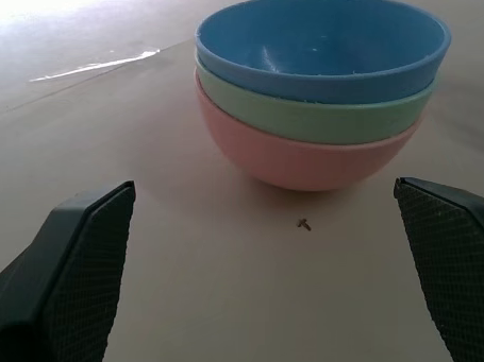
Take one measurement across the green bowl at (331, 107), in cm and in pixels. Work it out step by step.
Actual size ~ 10.0 cm
Edges: (211, 98), (418, 115)
Size in pixels = sqrt((418 - 211)**2 + (115 - 98)**2) = 208 px
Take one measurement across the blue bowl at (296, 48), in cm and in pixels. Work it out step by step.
Actual size ~ 11.6 cm
Edges: (197, 48), (447, 48)
Size in pixels = 447 - 197 = 250 px
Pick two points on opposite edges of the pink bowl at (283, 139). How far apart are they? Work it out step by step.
Actual size ~ 9.6 cm
Edges: (208, 125), (390, 160)
Size in pixels = sqrt((390 - 208)**2 + (160 - 125)**2) = 185 px
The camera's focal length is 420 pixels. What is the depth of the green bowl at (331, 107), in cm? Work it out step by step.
Distance = focal length * actual size / size in pixels = 420 * 10.0 / 208 = 20.2 cm
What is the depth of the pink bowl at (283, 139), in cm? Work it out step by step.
Distance = focal length * actual size / size in pixels = 420 * 9.6 / 185 = 21.8 cm
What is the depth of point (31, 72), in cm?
35.4
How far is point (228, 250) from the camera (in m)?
0.21
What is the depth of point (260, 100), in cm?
18.9
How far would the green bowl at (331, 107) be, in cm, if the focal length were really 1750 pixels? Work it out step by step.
Distance = focal length * actual size / size in pixels = 1750 * 10.0 / 208 = 84.1 cm
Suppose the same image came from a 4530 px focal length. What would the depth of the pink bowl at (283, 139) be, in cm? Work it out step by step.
Distance = focal length * actual size / size in pixels = 4530 * 9.6 / 185 = 235.1 cm
